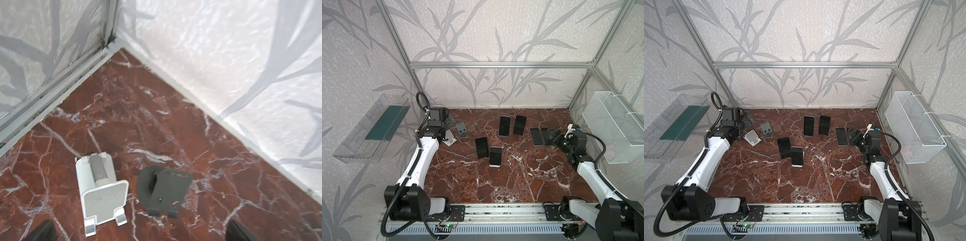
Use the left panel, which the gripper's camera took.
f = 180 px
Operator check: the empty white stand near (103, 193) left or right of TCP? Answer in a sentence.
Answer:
To bring the tool in line with the empty white stand near (103, 193), nudge it left.
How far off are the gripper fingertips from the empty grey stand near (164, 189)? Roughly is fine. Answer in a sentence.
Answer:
From the fingertips, the distance to the empty grey stand near (164, 189) comes to 21 centimetres.
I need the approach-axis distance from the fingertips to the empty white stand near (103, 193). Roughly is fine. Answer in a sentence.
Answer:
The approach-axis offset between the TCP and the empty white stand near (103, 193) is 12 centimetres.
